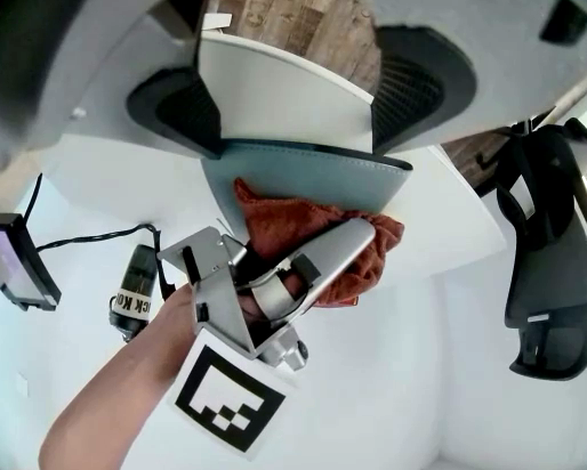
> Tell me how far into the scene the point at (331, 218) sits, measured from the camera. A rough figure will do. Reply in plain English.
The scene depth at the point at (331, 218) is 14 cm.
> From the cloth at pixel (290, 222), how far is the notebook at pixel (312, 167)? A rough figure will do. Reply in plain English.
Measured in 3D, the distance from the cloth at pixel (290, 222) to the notebook at pixel (312, 167) is 5 cm.
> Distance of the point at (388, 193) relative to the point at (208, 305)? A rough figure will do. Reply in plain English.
The segment joining the point at (208, 305) and the point at (388, 193) has a length of 16 cm.
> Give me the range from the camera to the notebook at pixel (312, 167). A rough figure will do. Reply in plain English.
The camera sees the notebook at pixel (312, 167) at a depth of 12 cm.
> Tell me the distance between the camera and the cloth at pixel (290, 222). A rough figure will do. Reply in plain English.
From the viewpoint of this photo, the cloth at pixel (290, 222) is 14 cm away.
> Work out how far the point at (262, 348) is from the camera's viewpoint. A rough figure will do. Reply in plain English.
The photo places the point at (262, 348) at a depth of 10 cm.
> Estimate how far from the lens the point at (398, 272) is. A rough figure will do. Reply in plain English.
By my estimate, the point at (398, 272) is 36 cm from the camera.
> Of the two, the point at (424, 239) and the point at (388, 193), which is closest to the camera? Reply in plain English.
Between the point at (424, 239) and the point at (388, 193), the one closer to the camera is the point at (388, 193).
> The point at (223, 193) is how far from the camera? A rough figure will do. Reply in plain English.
The point at (223, 193) sits 11 cm from the camera.
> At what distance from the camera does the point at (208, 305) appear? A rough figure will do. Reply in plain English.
Seen from the camera, the point at (208, 305) lies at a depth of 11 cm.
